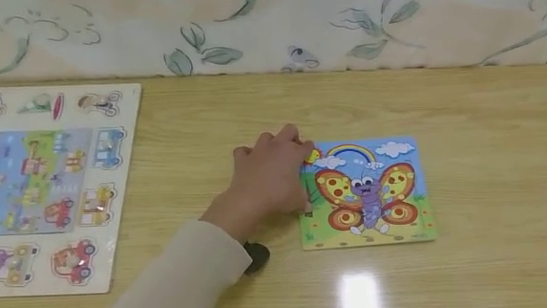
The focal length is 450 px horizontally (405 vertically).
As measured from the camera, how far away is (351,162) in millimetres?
529

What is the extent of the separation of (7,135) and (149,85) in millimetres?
183

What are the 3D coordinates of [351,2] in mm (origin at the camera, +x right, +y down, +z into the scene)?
(86, -181, 500)

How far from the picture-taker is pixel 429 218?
0.483 m

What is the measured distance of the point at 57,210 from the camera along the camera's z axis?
0.530 metres

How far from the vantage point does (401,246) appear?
1.538 ft

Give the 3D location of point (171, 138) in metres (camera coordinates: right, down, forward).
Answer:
(-0.123, -0.020, 0.569)

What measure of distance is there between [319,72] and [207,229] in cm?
33.7

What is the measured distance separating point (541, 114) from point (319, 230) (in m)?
0.334

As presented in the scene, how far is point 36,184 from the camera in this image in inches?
21.67

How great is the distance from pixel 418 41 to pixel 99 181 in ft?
1.408

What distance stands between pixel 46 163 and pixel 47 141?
0.036 metres

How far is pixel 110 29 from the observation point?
0.551 metres

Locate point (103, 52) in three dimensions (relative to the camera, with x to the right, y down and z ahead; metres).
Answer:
(-0.206, -0.136, 0.591)

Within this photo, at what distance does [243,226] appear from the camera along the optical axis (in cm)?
39.9

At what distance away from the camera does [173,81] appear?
2.063ft

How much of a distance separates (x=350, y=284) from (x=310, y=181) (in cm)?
14.0

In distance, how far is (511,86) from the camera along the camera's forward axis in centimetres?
58.1
